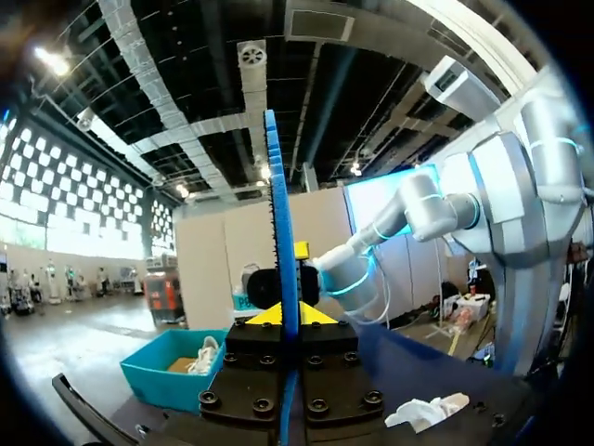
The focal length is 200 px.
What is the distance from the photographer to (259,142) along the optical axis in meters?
5.642

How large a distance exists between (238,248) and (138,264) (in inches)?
221.86

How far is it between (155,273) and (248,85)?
15.300 feet

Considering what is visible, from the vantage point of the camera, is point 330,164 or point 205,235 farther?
point 330,164

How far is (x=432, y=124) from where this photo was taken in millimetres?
4693

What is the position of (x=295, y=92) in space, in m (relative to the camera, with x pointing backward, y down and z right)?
(-4.433, -3.673, 0.009)

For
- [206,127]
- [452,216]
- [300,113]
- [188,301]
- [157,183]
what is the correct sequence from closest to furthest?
[452,216], [188,301], [206,127], [300,113], [157,183]

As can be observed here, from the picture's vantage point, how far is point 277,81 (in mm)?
4010

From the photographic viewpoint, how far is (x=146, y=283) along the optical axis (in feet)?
10.698

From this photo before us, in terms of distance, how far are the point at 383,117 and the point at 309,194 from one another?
4837 millimetres

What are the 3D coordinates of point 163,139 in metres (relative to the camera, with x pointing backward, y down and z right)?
(-4.412, -2.586, -3.875)

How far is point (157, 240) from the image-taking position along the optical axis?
6336mm

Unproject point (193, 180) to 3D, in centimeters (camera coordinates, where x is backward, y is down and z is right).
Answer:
(-706.0, -190.3, -413.0)

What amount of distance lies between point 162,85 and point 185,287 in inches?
172.28

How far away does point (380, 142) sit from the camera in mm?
6104

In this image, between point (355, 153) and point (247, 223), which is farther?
point (355, 153)

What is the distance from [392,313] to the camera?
2.216m

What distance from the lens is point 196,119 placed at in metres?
4.344

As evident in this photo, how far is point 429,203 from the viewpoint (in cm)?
40.0

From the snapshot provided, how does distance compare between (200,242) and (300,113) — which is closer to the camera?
(200,242)

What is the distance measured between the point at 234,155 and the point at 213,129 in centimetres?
206.4

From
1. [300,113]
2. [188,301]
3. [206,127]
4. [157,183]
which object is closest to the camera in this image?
[188,301]

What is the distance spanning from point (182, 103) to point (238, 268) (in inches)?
184.15
